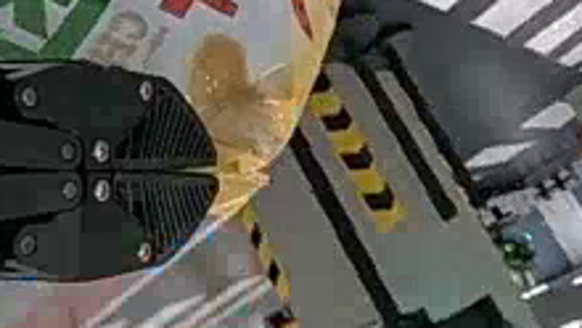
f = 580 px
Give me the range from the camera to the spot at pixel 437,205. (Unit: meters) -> 2.126
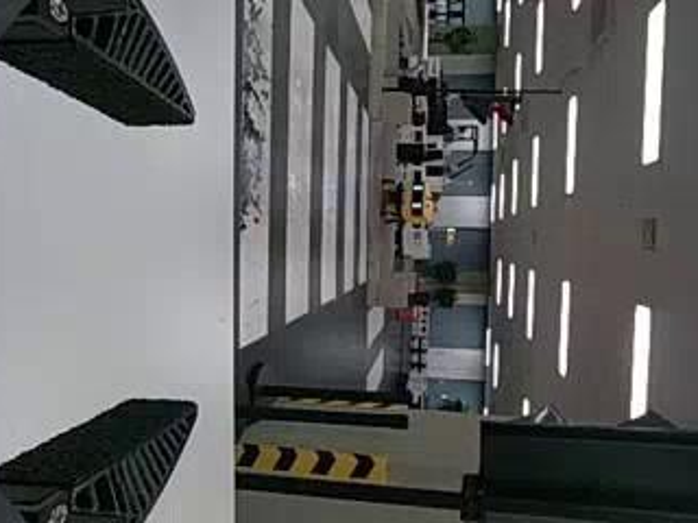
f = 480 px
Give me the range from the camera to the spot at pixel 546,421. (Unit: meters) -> 1.644
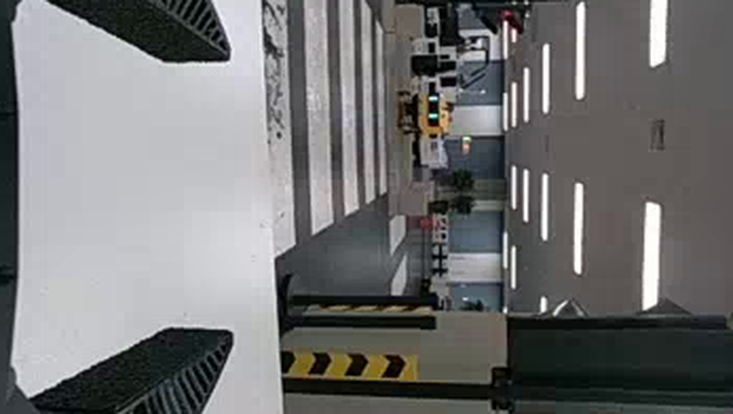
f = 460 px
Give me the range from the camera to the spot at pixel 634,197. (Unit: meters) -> 4.164
